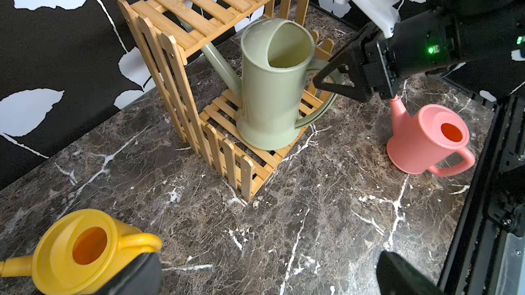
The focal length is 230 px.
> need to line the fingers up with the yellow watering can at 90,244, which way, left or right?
left
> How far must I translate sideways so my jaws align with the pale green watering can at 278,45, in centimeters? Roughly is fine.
right by 2 centimeters
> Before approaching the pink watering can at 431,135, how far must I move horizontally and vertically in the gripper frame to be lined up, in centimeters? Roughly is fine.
right by 30 centimeters / down by 10 centimeters
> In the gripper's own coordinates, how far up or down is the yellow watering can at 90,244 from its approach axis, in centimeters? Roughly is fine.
down by 17 centimeters
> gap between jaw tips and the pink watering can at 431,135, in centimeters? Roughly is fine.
44 centimeters
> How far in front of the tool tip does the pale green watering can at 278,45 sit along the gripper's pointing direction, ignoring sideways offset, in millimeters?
336 millimeters
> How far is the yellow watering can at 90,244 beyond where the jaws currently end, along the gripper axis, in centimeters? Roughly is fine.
15 centimeters
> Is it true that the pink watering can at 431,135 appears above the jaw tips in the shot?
yes
